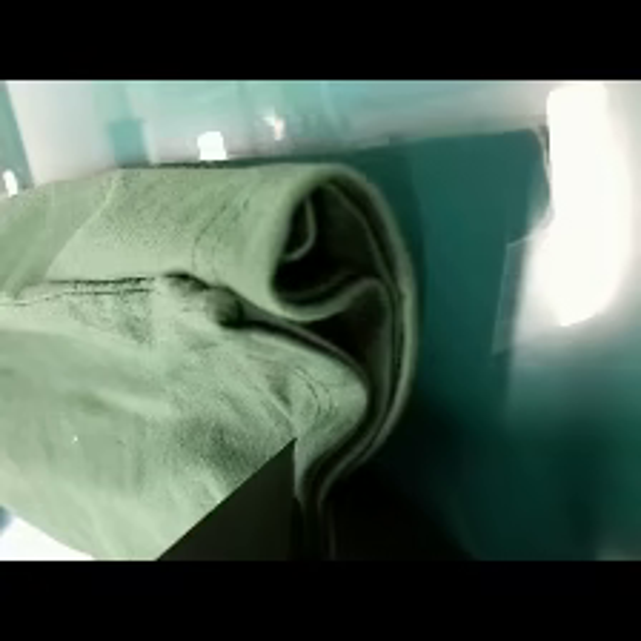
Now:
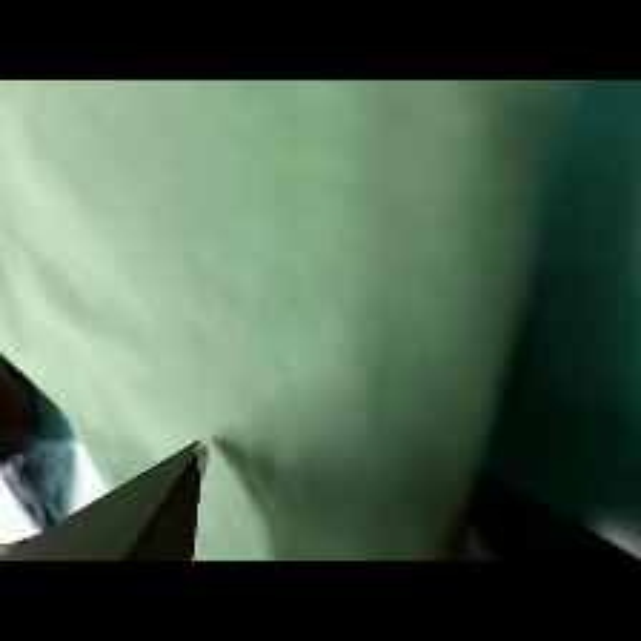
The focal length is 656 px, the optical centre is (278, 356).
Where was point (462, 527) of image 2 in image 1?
on the gripper
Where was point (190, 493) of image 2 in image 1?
on the gripper
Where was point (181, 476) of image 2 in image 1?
on the gripper
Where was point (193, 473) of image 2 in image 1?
on the gripper
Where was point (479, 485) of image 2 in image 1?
on the gripper
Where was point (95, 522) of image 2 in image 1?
on the gripper
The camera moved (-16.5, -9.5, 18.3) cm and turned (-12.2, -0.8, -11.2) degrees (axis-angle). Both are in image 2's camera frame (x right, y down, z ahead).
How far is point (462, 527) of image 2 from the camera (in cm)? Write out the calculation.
Match in image 1: it moves with the camera, so can't triangulate
Estimated depth ~ 13.5 cm
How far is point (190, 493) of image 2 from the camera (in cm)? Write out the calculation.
Match in image 1: it moves with the camera, so can't triangulate
Estimated depth ~ 15.1 cm
